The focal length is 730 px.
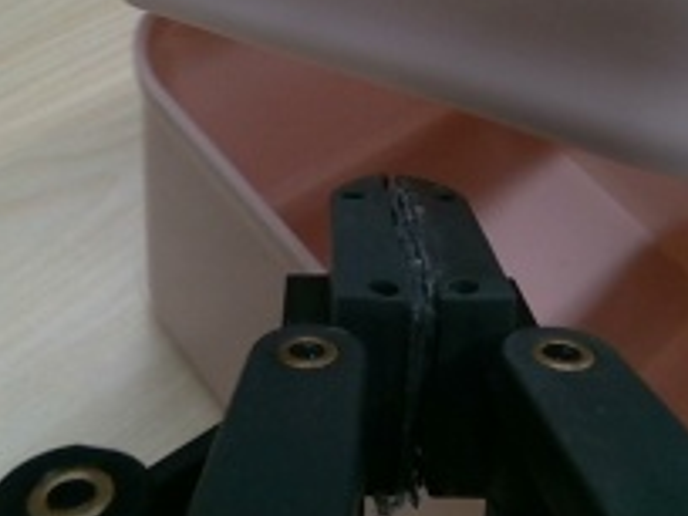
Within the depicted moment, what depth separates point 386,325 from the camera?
8.3 cm

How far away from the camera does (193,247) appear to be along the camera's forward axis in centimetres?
19.3

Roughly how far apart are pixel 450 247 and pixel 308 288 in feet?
0.06

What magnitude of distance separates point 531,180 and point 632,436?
0.942 ft

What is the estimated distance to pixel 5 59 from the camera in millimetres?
312

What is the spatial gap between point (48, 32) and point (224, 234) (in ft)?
0.70

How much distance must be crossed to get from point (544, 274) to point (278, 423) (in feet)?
0.87

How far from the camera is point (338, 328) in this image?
7.7cm

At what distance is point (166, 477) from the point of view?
69 millimetres

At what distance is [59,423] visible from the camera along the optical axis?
0.792 ft

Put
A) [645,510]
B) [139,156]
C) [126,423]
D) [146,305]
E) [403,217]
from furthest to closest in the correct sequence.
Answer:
[139,156] > [146,305] > [126,423] > [403,217] > [645,510]

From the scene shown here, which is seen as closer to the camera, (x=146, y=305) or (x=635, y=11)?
(x=635, y=11)

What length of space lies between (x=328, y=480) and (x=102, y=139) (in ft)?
0.89

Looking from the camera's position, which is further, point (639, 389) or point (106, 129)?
point (106, 129)

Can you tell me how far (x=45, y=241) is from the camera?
273 mm

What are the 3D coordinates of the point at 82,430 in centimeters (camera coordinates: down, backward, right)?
(5.6, -24.2, -8.6)

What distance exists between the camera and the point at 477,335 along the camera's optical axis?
8.3cm

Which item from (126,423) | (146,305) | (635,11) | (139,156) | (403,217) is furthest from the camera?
(139,156)

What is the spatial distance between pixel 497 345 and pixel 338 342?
1.8 cm

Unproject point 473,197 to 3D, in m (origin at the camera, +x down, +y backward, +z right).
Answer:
(-0.027, -0.327, 0.058)

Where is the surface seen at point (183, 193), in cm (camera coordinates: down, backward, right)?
(-1.6, -17.8, -3.9)

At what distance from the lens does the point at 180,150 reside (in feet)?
0.54

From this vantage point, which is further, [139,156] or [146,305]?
[139,156]
